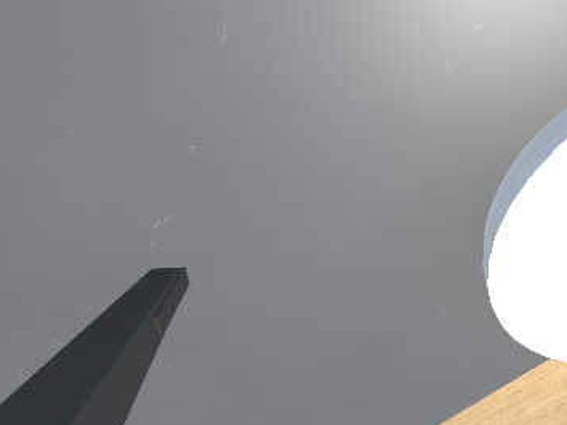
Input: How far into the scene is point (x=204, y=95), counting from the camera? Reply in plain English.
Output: Roughly 103 mm from the viewpoint.
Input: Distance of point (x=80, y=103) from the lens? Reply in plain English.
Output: About 108 mm from the camera.
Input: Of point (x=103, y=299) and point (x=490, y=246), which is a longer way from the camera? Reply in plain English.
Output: That would be point (x=103, y=299).
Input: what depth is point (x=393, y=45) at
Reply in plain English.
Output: I'd estimate 92 mm.
